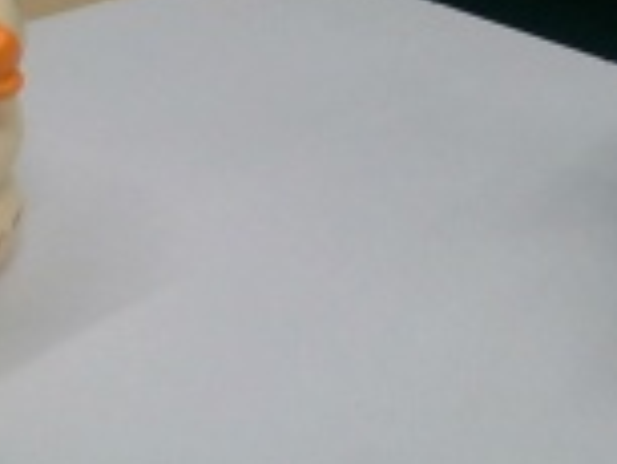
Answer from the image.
[request] In this photo, does pixel 248,58 lie less than 100 cm from the point the shot was taken from?
Options: No | Yes
[reply] Yes
[request] Pixel 433,38 — depth?
Options: 56.6 cm | 34.6 cm | 92.4 cm
[reply] 56.6 cm
[request] What distance separates pixel 385,159 from pixel 373,340?
Options: 25.3 cm | 7.0 cm | 48.2 cm | 13.3 cm
[reply] 13.3 cm
[request] Could you check which is nearer to the camera, pixel 385,159 or pixel 373,340?
Options: pixel 373,340 | pixel 385,159
[reply] pixel 373,340
[request] Estimate the real-world distance between pixel 594,155 and pixel 405,219.
Options: 13.8 cm | 28.9 cm | 60.4 cm
[reply] 13.8 cm
[request] Next, the distance between pixel 602,252 and pixel 433,38.
Options: 85.2 cm | 166.2 cm | 43.7 cm | 22.4 cm
[reply] 22.4 cm
[request] Would you say pixel 594,155 or pixel 405,219 is farther from the camera?
Options: pixel 594,155 | pixel 405,219
[reply] pixel 594,155
[request] Could you estimate how far pixel 602,252 is from the camera?
Options: 9.6 cm | 19.4 cm | 38.9 cm | 4.8 cm
[reply] 38.9 cm
